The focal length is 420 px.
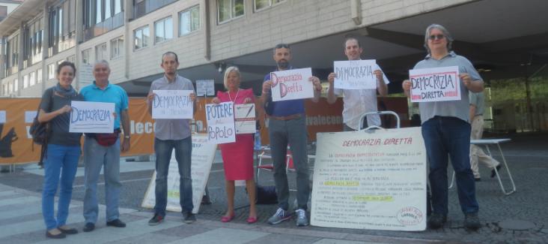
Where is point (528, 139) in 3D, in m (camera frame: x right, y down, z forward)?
(12.51, 0.85, 20.61)

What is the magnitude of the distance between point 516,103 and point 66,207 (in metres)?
29.6

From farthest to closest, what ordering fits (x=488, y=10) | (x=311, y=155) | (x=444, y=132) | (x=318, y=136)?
(x=488, y=10) → (x=311, y=155) → (x=318, y=136) → (x=444, y=132)

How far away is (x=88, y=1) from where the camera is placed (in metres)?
32.7

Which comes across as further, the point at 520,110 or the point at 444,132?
the point at 520,110

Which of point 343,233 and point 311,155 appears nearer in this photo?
point 343,233

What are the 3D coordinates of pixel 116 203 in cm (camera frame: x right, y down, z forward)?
(-189, 98, 501)

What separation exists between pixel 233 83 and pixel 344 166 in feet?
5.37

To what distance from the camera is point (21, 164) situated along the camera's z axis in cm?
1312

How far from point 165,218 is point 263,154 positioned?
10.1 ft

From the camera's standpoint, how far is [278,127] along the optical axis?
475 cm

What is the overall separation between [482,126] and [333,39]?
9.62 meters

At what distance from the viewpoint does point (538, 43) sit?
18719 millimetres

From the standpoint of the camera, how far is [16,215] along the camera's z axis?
5887 millimetres

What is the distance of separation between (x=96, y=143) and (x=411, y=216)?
3.53m

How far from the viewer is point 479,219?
4371mm

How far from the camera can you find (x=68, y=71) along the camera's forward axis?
4688mm

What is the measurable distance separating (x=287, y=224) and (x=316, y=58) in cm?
1686

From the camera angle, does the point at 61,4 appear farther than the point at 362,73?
Yes

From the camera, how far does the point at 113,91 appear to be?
200 inches

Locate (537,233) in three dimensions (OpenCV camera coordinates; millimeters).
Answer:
(2403, 1019, 3822)

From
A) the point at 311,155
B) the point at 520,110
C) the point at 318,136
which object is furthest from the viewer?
the point at 520,110

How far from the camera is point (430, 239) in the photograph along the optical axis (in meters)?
3.79
